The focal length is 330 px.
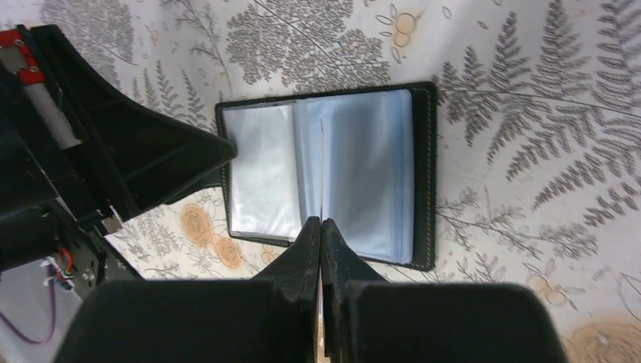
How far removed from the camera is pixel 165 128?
0.641 ft

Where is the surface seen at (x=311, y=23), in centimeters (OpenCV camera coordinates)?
(-0.7, -9.6, 19.3)

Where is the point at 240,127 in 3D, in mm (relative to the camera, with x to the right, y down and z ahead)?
(-59, -41, 234)

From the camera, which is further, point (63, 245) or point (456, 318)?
point (63, 245)

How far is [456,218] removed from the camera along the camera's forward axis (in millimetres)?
177

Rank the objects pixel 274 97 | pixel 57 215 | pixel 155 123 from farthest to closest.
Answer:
pixel 57 215, pixel 274 97, pixel 155 123

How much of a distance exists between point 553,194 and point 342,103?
117mm

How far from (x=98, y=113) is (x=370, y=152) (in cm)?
14.4

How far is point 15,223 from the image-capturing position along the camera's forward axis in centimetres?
36.7

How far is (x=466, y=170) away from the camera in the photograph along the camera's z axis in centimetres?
17.0

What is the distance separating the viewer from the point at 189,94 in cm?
25.5

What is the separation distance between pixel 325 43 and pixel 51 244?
0.421 metres

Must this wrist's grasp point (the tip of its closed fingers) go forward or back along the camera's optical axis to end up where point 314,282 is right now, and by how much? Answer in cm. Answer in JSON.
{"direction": "back", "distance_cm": 7.1}

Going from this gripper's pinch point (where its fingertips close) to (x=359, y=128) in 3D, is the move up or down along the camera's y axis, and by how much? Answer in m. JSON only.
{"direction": "up", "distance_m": 0.051}

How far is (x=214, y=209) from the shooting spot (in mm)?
270

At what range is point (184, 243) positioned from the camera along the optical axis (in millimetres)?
300

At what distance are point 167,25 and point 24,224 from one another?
30.7 centimetres

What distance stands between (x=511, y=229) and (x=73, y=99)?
0.223 meters

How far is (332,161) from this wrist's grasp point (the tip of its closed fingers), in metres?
0.060

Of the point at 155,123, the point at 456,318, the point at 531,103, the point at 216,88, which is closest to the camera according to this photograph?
the point at 456,318

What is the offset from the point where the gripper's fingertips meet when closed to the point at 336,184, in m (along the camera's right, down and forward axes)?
(0.009, -0.019, 0.050)

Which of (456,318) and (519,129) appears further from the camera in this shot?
(519,129)

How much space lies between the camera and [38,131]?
0.451ft

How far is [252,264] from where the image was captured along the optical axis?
0.262 metres

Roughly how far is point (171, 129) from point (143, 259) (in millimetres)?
206

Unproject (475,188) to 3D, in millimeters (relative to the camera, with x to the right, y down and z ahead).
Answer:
(79, 2, 170)

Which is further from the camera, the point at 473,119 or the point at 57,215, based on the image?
the point at 57,215
